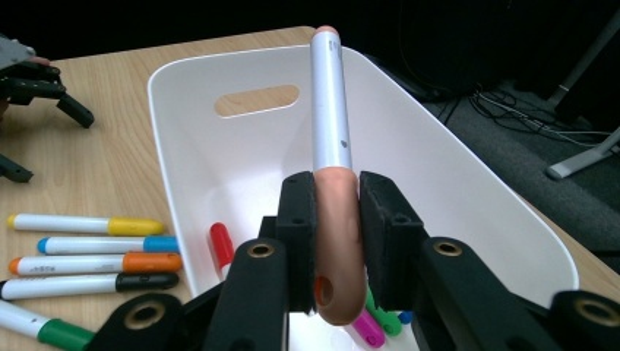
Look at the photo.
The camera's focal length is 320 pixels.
Looking at the point at <196, 312> and the point at <446, 62>, what sits nearer the lens is the point at <196, 312>.
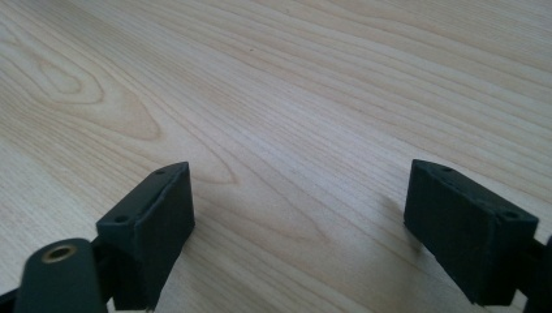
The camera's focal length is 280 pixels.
Looking at the point at <395, 164> and the point at <468, 38>, what sits nearer the lens is the point at <395, 164>.
